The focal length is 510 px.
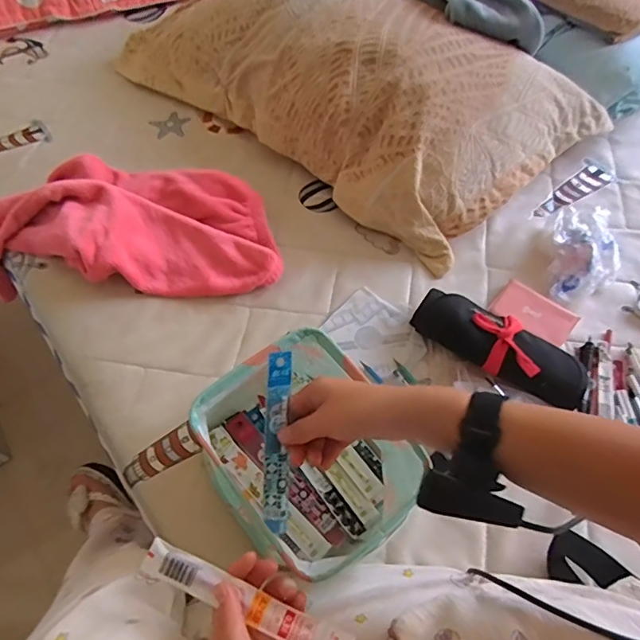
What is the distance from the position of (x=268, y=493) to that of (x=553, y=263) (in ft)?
1.618

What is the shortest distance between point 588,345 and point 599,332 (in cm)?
3.6

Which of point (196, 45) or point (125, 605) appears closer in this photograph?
point (125, 605)

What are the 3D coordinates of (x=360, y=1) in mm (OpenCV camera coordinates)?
(62, -486, 777)

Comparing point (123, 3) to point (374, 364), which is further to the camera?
point (123, 3)

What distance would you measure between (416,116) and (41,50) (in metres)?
0.745

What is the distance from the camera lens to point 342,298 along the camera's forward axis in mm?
690

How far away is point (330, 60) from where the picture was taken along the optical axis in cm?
73.2

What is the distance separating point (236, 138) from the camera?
854 millimetres

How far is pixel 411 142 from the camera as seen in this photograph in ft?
2.227

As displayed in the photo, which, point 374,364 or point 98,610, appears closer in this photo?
point 98,610

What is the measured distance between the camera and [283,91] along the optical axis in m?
0.766

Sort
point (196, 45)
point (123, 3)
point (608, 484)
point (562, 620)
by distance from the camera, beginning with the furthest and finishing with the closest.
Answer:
1. point (123, 3)
2. point (196, 45)
3. point (562, 620)
4. point (608, 484)

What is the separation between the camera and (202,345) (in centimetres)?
65.0

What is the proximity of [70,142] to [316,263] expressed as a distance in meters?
0.467

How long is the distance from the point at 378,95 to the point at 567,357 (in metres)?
0.426

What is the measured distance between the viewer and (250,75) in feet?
2.617

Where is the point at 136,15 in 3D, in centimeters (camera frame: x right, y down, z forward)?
(-37.3, -61.9, 103.7)

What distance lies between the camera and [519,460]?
1.185ft

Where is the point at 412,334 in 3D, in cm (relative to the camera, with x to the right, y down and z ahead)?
(11.9, 1.9, 65.5)

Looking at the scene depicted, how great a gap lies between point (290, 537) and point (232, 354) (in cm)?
23.6

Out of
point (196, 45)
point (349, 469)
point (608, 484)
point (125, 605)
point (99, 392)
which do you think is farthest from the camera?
point (196, 45)

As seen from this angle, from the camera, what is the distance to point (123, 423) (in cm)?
59.9
